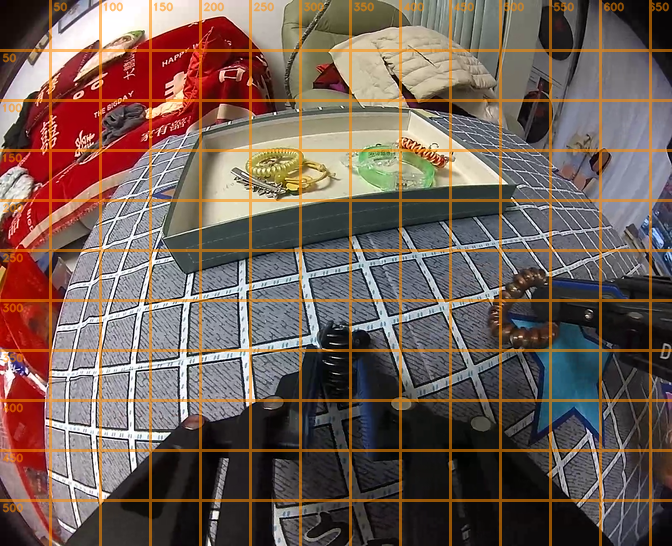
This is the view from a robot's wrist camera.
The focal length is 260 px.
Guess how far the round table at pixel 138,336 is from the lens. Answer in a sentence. The round table at pixel 138,336 sits 12.9 cm from the camera.
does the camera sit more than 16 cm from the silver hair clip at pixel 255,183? yes
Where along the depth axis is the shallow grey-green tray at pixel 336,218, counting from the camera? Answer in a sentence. The estimated depth of the shallow grey-green tray at pixel 336,218 from the camera is 16.4 cm.
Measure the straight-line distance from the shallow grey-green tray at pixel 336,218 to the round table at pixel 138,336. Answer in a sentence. The Euclidean distance from the shallow grey-green tray at pixel 336,218 to the round table at pixel 138,336 measures 15.3 cm.
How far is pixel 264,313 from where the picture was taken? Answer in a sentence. Along the camera's viewing axis, pixel 264,313 is 14.4 cm out.
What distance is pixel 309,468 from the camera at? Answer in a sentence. Relative to the camera, pixel 309,468 sits at a depth of 9.7 cm.
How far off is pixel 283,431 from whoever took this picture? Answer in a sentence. The depth at pixel 283,431 is 6.9 cm.
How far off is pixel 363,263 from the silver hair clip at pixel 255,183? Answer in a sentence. In the real scene, the silver hair clip at pixel 255,183 and pixel 363,263 are separated by 12.2 cm, point to point.
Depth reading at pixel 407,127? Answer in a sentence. Relative to the camera, pixel 407,127 sits at a depth of 32.0 cm.
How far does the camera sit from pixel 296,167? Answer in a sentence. The distance from the camera to pixel 296,167 comes out to 22.2 cm.
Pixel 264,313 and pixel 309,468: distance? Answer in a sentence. The distance separating pixel 264,313 and pixel 309,468 is roughly 8.8 cm.
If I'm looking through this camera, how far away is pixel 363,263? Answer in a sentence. Relative to the camera, pixel 363,263 sits at a depth of 16.8 cm.
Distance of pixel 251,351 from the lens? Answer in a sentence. In camera coordinates, pixel 251,351 has a depth of 13.0 cm.
